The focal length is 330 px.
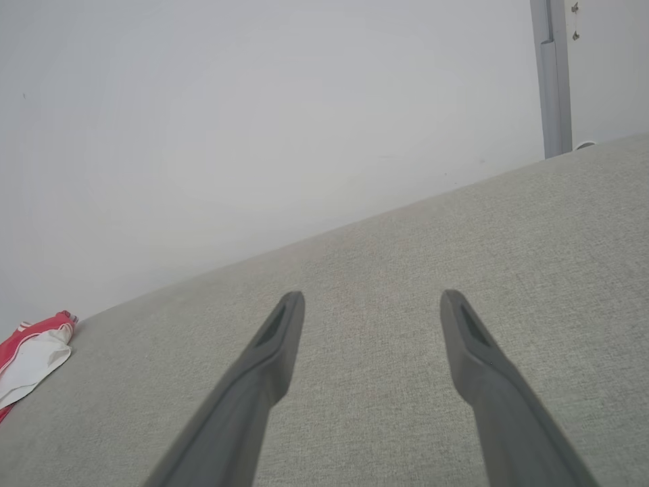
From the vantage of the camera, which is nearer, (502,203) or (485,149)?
(502,203)

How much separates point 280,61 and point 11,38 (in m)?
0.43

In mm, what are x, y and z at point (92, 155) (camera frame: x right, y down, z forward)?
(-415, -158, 645)

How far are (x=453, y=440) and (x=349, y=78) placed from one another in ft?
1.67

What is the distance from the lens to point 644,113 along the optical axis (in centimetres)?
50.9

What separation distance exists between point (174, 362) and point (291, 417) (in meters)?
0.18

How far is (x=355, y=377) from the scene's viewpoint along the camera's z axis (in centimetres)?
24.9

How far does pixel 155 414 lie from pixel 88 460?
7.2cm

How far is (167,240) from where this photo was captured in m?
0.73

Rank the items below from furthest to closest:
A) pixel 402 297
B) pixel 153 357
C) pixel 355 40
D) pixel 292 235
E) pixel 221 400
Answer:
pixel 292 235
pixel 355 40
pixel 153 357
pixel 402 297
pixel 221 400

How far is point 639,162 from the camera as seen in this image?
11.57 inches

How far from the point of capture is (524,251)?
267 millimetres

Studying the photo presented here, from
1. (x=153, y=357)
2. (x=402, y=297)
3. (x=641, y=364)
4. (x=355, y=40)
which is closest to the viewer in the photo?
(x=641, y=364)

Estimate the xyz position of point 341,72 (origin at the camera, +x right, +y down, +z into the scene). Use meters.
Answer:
(0.028, -0.269, 0.525)

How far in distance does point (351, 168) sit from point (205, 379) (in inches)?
16.33

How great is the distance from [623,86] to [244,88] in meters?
0.63

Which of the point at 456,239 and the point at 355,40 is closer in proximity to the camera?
the point at 456,239

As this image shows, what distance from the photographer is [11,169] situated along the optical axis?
67.9cm

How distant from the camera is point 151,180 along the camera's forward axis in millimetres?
658

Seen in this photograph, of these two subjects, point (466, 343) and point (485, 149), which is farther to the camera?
point (485, 149)

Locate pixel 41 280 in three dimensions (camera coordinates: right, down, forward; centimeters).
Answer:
(-64.4, 8.4, 82.5)

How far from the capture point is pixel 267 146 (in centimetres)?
60.0

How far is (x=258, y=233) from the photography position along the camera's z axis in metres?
0.70
